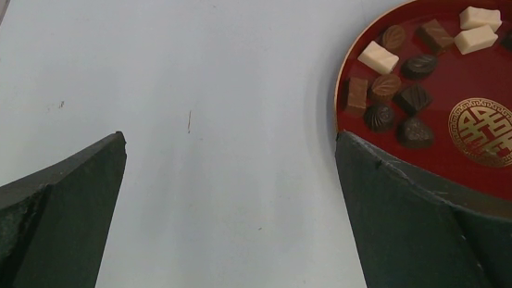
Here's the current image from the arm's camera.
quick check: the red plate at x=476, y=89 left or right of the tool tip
Right.
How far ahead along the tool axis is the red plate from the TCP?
Around 6.2 in.
